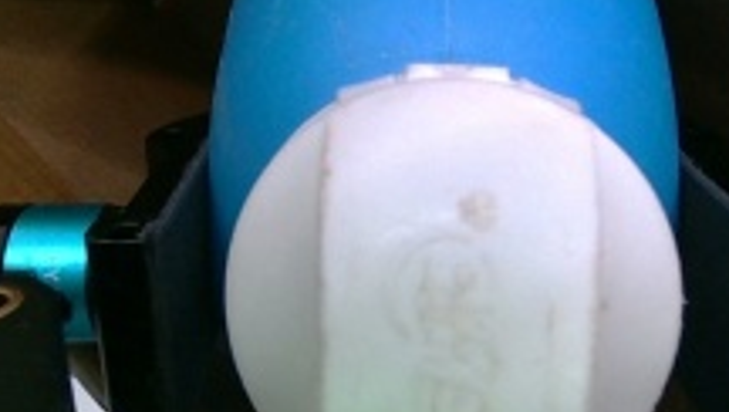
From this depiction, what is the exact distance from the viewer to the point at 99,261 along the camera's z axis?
0.240ft

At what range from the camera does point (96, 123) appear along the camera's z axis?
0.130m

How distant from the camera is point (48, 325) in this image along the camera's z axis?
0.066 meters

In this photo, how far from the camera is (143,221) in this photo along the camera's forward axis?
0.076m

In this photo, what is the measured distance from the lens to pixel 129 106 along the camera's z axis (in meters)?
0.153

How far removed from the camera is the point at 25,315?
0.067m

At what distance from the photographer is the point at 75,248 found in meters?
0.076
